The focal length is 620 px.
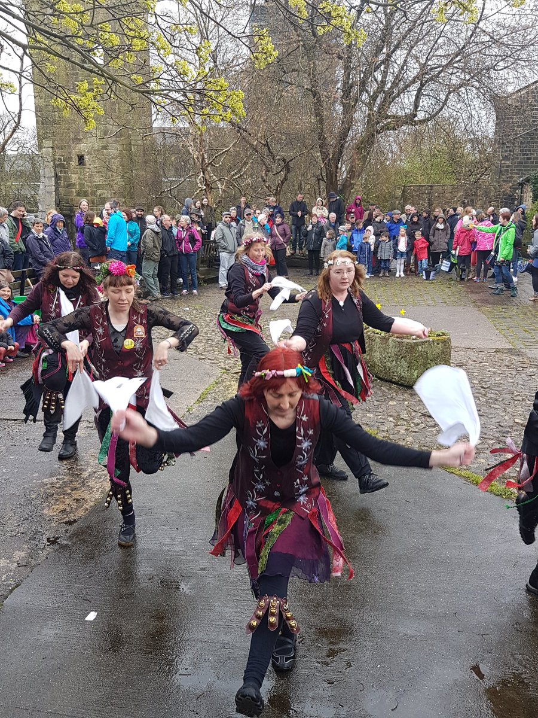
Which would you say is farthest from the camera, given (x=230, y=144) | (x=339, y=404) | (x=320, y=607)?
(x=230, y=144)

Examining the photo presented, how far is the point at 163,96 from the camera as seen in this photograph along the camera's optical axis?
6.71 m

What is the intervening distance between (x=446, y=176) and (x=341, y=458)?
68.6 ft

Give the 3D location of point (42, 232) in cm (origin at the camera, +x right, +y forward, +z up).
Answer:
(-413, 1138, 231)

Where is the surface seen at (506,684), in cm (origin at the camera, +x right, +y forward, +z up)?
(114, 299, -156)

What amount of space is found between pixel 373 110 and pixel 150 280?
8729 mm

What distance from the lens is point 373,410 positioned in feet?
22.2

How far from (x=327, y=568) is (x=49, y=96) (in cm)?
2200

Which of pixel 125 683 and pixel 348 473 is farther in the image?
pixel 348 473

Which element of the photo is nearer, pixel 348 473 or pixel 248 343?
pixel 348 473

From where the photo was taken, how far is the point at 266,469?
9.77ft

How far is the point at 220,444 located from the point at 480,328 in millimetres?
6337

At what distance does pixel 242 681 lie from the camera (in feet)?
9.81

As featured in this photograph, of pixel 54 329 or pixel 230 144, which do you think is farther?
pixel 230 144

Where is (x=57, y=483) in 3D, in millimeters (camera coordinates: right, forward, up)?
(-1772, 5215, -1037)

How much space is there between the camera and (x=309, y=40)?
16484mm

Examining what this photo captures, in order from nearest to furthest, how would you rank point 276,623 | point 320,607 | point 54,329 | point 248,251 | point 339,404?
point 276,623
point 320,607
point 54,329
point 339,404
point 248,251

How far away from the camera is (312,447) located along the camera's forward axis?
2.98 m

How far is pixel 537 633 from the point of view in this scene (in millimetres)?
3350

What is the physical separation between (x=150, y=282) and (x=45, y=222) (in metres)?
2.51

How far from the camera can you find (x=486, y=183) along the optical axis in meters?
21.5

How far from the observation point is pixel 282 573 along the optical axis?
9.46ft

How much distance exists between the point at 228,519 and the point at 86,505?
2055 mm
